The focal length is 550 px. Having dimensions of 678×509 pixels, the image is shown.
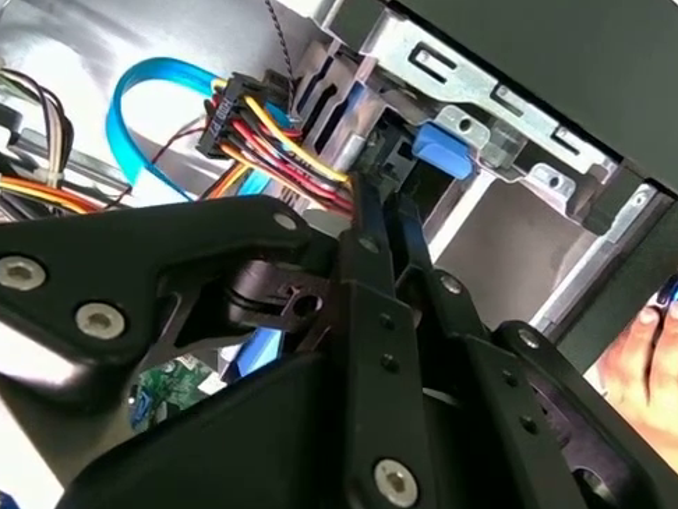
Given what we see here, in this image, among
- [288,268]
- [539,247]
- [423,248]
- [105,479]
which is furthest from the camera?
[539,247]

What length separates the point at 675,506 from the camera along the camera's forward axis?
0.281ft

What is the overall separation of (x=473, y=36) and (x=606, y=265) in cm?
8.6

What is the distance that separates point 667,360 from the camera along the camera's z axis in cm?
38.5

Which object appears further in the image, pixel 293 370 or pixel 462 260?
pixel 462 260

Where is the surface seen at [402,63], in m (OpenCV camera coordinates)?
(0.015, -0.046, 0.131)

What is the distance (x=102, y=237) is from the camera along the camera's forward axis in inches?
3.25

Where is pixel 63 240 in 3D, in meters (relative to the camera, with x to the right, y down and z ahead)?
(-0.039, -0.002, 0.078)

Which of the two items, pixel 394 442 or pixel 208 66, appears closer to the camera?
pixel 394 442

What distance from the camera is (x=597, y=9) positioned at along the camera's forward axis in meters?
0.129

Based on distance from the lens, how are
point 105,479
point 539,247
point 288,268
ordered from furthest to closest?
point 539,247
point 288,268
point 105,479

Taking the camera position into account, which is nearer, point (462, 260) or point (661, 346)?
point (462, 260)

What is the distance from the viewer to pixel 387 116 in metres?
0.162

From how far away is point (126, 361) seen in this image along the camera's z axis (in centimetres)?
6.8

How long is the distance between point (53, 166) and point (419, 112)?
0.158 meters

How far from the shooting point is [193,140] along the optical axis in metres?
0.297

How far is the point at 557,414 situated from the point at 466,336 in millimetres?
24

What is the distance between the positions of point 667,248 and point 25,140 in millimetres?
288

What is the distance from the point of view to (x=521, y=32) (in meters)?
0.129

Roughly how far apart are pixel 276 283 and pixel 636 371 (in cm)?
38.2

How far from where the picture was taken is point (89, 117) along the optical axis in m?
0.283

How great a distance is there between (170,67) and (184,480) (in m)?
0.144

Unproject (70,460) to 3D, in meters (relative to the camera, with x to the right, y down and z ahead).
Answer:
(-0.032, 0.025, 0.065)
